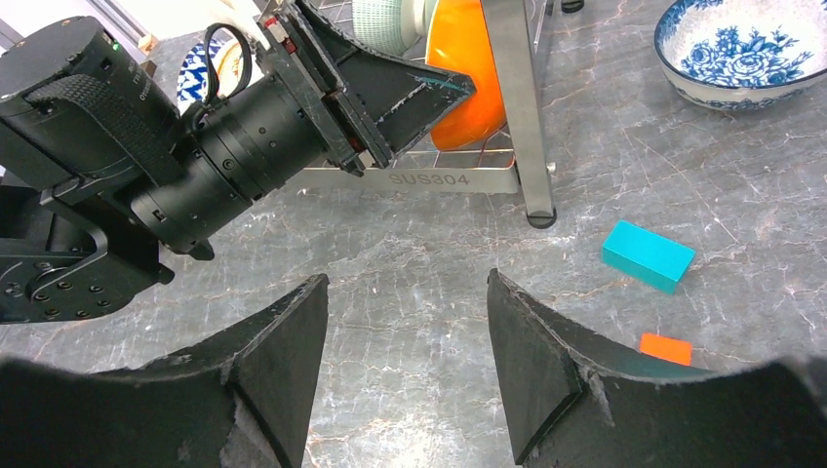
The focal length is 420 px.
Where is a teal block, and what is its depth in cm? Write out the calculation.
Pixel: (649, 257)
Endpoints: (636, 277), (656, 234)
Span in the image = sqrt((656 - 636)^2 + (277 - 234)^2) = 47 px
Physical span: about 3.2 cm
Depth = focal length * physical span / span in the image = 420 * 3.2 / 47 = 28.6 cm
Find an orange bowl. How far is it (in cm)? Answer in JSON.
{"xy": [457, 53], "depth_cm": 27.2}
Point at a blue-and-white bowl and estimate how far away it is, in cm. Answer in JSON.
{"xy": [742, 48], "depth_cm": 33.2}
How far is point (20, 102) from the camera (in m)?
0.161
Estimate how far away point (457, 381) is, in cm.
30.3
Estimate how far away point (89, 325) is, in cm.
48.7
